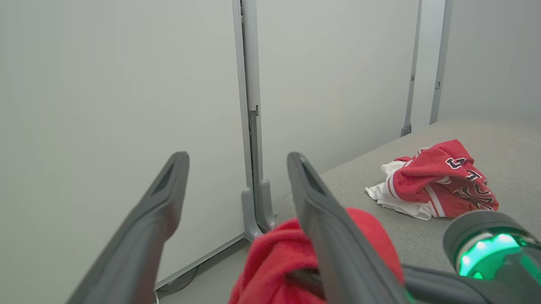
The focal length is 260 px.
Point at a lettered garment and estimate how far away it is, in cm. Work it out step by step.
Position in the image: (442, 181)
Edge pixels: (424, 147), (435, 217)
Span in the image = sqrt((435 - 424)^2 + (217 - 147)^2) = 71 px
True span: about 12.0 cm
Depth = focal length * true span / span in the image = 260 * 12.0 / 71 = 43.9 cm
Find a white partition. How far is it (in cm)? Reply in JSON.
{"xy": [39, 90], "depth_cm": 47.0}
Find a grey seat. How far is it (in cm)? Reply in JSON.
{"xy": [532, 170], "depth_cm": 54.1}
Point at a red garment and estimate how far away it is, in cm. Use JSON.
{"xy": [272, 286], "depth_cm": 8.8}
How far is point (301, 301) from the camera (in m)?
0.086
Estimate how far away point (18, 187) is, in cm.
48.0
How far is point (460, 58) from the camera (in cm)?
113.9
